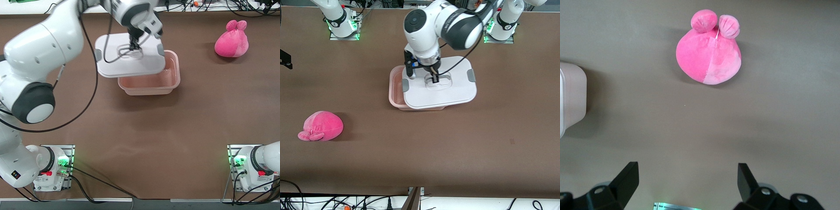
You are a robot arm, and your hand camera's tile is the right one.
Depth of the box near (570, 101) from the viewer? 46.8 centimeters
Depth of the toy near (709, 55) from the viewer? 41.6 centimeters
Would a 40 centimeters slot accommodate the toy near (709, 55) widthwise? Yes
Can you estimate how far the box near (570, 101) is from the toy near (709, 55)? 40.4 centimeters
